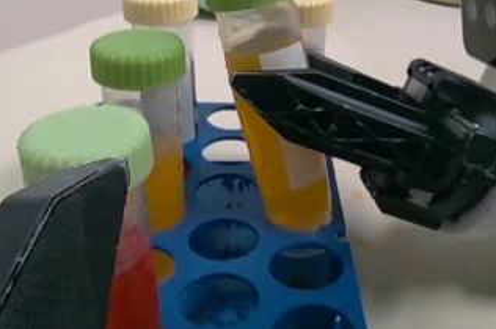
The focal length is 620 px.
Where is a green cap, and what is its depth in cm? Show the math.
Position in the image: (71, 138)
Edges: (18, 147), (151, 147)
Span in the image = 151 − 18 = 133 px
Real span ≈ 3.3 cm
Distance = focal length × real span ÷ span in the image = 620 × 3.3 ÷ 133 = 15.4 cm
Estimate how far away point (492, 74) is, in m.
0.243
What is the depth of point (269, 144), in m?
0.235
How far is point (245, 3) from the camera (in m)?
0.212
